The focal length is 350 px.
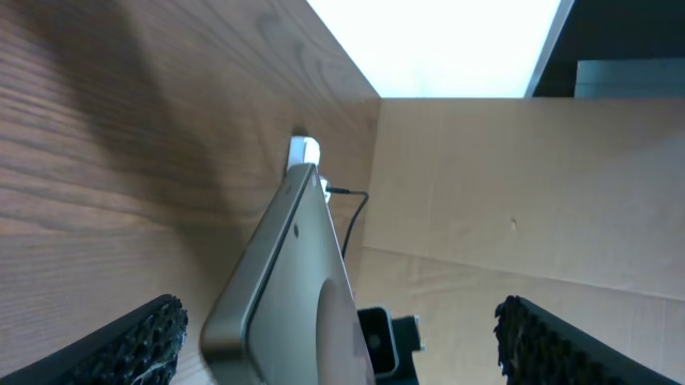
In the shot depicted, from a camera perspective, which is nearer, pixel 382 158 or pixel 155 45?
pixel 155 45

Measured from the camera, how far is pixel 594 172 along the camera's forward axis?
741 millimetres

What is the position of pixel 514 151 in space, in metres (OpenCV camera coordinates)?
(0.395, -0.097, 0.809)

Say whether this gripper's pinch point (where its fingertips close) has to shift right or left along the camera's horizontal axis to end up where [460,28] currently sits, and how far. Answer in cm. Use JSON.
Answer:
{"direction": "right", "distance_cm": 18.9}

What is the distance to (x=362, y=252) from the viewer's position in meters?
0.921

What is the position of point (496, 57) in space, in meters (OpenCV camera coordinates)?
(0.280, -0.252, 0.641)

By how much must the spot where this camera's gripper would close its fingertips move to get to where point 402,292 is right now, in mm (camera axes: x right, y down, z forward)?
(145, 214, 770)

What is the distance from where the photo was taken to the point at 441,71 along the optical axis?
737mm

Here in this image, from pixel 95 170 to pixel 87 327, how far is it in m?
0.126

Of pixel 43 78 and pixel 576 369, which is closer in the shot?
pixel 576 369

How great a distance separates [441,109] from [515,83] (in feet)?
0.619

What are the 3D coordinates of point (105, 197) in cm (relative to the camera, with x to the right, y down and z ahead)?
(-19.2, 0.4, 27.6)

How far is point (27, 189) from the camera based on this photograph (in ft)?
0.743

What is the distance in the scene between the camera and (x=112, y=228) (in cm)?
28.5

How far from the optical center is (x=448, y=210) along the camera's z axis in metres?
0.851

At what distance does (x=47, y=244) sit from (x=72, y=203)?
32mm

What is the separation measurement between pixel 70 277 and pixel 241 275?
0.265 meters

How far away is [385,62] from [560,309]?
646 millimetres

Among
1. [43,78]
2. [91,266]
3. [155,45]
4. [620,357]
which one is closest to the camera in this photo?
[620,357]

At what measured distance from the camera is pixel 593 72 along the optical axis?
78.9 centimetres

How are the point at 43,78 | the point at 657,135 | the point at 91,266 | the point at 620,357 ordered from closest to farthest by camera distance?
the point at 620,357, the point at 43,78, the point at 91,266, the point at 657,135

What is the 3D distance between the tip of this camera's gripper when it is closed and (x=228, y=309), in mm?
39

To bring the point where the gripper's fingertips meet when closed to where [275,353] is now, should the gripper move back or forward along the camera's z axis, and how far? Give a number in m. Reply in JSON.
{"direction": "back", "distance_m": 0.026}

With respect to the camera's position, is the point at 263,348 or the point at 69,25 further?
the point at 69,25

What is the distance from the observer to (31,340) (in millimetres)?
239

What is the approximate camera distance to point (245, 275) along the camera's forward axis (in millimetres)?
72

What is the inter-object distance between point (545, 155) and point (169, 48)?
2.535ft
